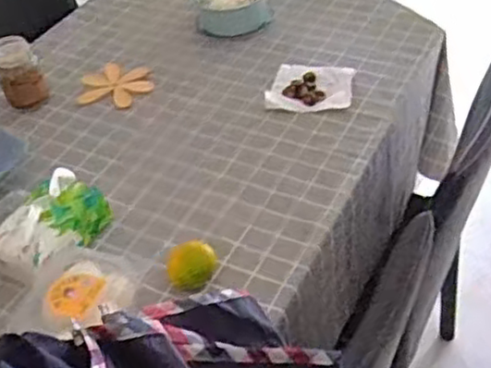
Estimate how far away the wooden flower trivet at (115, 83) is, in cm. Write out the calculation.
Edges: (80, 80), (154, 88)
Real span ≈ 14.2 cm
Span in pixels = √((154 - 80)² + (88 - 80)²) = 74 px
Focal length ≈ 690 px
Depth = focal length · real span / span in pixels = 690 · 14.2 / 74 = 132.4 cm
